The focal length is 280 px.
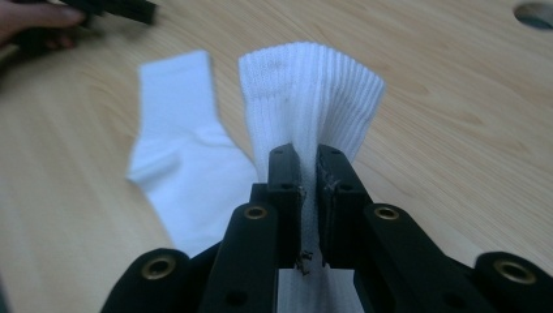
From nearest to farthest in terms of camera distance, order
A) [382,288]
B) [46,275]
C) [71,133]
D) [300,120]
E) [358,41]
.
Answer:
[382,288], [300,120], [46,275], [71,133], [358,41]

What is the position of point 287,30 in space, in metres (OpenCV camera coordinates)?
(0.014, -0.140, 0.312)

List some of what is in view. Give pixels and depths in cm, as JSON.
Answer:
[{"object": "flat sock", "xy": [181, 157], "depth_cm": 23.7}, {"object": "ribbed cuff", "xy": [312, 98], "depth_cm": 10.4}, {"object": "fabric", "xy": [309, 162], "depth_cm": 10.0}]

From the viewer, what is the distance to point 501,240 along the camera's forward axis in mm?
189

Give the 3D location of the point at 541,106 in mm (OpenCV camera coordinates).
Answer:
(227, -43, 239)

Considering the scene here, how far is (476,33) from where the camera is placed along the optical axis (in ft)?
0.944

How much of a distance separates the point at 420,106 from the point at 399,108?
19mm

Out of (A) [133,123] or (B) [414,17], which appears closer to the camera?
(A) [133,123]

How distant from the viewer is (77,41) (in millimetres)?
330

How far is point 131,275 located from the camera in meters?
0.055

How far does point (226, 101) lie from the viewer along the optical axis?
26.8cm

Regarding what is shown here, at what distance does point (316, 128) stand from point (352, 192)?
36 mm

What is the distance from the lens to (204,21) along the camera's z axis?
331 mm

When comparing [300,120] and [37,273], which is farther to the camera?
[37,273]

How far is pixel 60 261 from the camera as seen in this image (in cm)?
20.5

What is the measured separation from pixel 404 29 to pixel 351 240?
0.296 meters

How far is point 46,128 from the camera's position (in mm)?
269

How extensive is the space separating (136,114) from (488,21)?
1.220 feet
